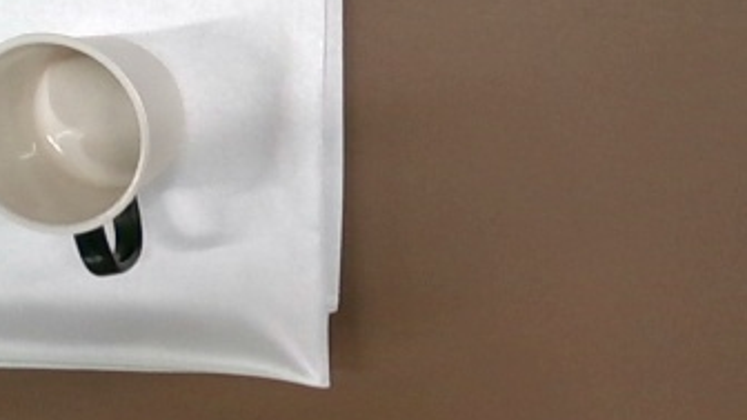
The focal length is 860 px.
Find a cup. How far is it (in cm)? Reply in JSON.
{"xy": [70, 118], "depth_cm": 48.5}
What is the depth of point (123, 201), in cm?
41.9
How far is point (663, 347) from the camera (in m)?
0.501
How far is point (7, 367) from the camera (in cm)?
52.4
